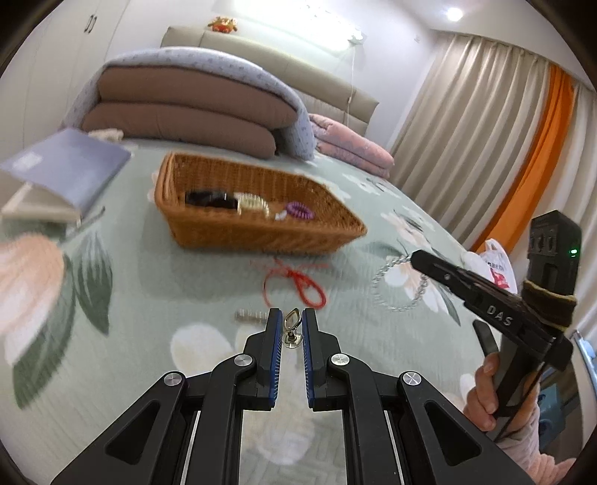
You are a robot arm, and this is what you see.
How far is the surface at (479,241) from where the picture was taken?
=> 133.7 centimeters
I want to know how far the surface at (343,236) is from the camera.
=> 30.4 centimeters
how far away is the surface at (437,94) from the camera in this shot
=> 149.8 centimeters
Compare the depth of the surface at (203,192) and the surface at (396,225); which is closer to the camera?
=> the surface at (203,192)
Give the 3D distance separating the surface at (203,192) and the surface at (254,394).
=> 26.0 centimeters
Between the surface at (479,241) and the surface at (437,94), what's the distance?
=> 146.2 centimeters
So how far away from us is the surface at (254,394) in this picture?
=> 6.2 centimeters
